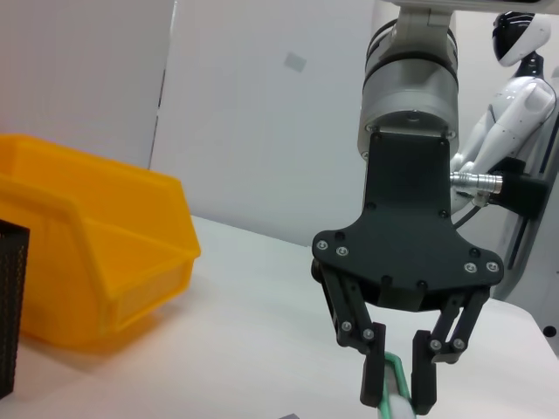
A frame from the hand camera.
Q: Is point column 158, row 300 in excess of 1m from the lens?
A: No.
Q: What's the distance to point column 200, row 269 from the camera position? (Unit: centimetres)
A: 62.1cm.
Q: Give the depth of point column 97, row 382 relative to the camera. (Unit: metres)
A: 0.371m.
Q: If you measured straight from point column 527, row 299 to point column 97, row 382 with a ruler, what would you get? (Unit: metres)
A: 1.912m.
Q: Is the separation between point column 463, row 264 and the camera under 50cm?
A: Yes.
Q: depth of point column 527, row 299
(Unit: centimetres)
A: 195.7cm.
